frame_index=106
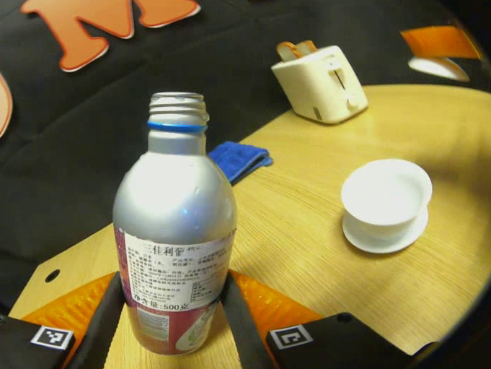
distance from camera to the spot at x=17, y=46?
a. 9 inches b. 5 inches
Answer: a
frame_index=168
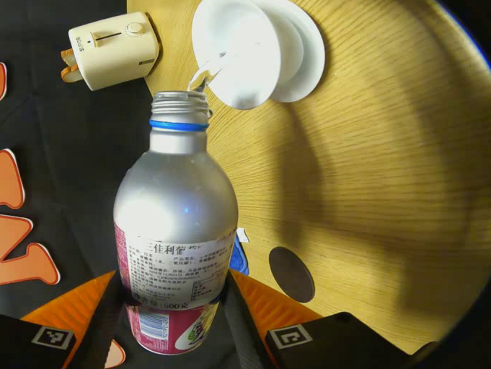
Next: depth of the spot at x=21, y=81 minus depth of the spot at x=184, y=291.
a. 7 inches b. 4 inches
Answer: a
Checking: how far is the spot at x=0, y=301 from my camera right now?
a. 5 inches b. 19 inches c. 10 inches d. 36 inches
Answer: c
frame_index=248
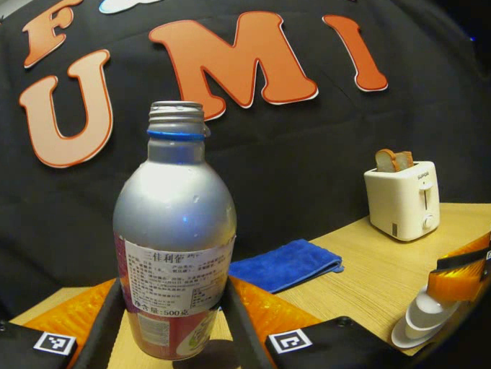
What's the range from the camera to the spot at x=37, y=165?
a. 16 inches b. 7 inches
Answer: a
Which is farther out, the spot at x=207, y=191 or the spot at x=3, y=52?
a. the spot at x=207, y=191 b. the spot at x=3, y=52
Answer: b
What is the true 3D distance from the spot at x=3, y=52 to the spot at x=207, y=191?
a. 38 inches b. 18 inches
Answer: a
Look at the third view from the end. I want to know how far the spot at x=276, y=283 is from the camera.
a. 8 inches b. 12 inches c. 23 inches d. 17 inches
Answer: a
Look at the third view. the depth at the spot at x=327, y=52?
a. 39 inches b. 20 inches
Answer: b
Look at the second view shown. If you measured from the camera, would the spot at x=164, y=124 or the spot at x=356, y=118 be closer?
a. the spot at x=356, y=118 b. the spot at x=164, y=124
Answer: b
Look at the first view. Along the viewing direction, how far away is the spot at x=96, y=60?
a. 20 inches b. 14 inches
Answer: b
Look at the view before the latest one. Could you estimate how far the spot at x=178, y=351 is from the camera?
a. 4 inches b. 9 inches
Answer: a
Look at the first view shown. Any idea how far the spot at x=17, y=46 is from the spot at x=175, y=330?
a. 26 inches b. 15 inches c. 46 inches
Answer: a
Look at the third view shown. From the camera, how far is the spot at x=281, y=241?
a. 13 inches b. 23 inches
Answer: b
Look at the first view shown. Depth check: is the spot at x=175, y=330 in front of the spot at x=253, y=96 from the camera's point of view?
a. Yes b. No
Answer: a
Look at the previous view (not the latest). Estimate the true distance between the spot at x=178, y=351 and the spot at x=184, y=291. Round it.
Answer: 3 inches
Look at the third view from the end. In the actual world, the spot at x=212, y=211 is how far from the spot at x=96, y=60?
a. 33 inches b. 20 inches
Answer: b
